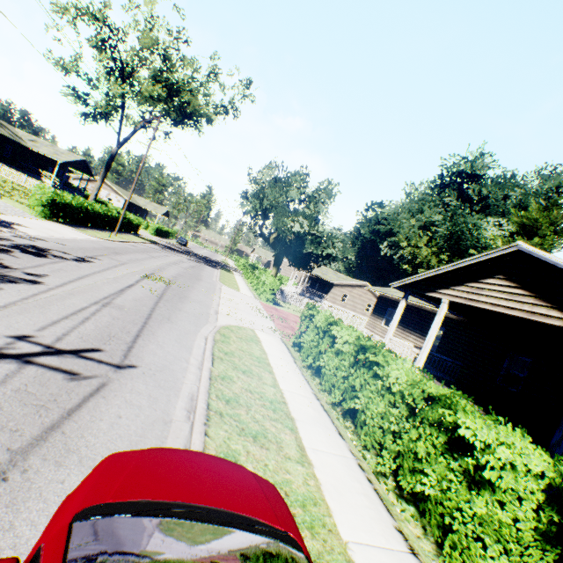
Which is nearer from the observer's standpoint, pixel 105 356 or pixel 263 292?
pixel 105 356

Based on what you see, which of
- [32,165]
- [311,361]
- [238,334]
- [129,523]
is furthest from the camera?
[32,165]

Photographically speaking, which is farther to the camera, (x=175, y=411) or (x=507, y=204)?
(x=507, y=204)

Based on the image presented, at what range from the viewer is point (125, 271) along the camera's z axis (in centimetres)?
1406

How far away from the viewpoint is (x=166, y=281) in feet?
51.6

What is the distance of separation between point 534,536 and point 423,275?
10087 millimetres

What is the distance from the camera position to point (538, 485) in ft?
12.0

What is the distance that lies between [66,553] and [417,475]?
5193 millimetres

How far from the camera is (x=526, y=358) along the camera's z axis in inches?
495

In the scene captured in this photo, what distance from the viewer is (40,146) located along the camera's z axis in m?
43.3

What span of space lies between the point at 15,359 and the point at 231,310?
1040 cm

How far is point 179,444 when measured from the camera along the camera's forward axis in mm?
4262

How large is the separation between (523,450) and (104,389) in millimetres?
6340

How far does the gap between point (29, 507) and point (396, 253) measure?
61.7 metres

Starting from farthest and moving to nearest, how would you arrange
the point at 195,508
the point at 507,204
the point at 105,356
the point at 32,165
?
the point at 507,204, the point at 32,165, the point at 105,356, the point at 195,508

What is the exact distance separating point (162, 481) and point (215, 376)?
4.42 m

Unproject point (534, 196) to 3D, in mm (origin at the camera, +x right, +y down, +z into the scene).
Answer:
(40009, -13429, 44531)

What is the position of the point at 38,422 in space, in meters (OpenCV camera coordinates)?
(-3.14, 1.83, 3.64)

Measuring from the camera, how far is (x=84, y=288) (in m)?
9.19

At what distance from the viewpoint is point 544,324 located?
27.0ft

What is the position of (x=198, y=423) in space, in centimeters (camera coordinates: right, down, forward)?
(-140, 239, 473)

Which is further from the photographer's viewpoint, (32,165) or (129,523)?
(32,165)

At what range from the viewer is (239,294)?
72.2 ft
